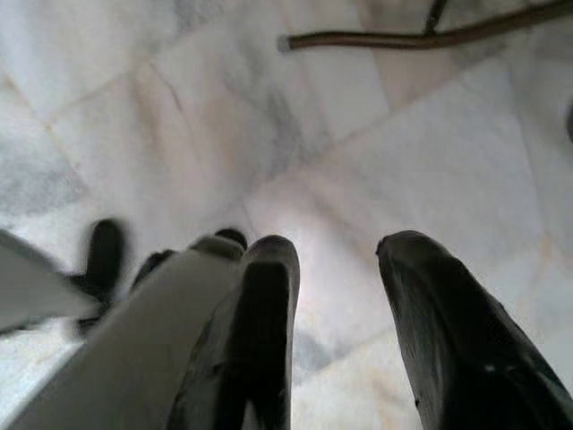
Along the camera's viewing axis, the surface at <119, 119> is 60.8 cm out.
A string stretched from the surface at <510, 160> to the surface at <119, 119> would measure 68.8 cm.
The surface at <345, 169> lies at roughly 63.5 cm from the camera.
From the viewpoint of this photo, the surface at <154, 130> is 61.3 cm away.
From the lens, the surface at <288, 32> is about 61.8 cm away.
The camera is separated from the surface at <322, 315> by 63.9 cm.
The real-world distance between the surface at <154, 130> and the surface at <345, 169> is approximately 33.4 cm.
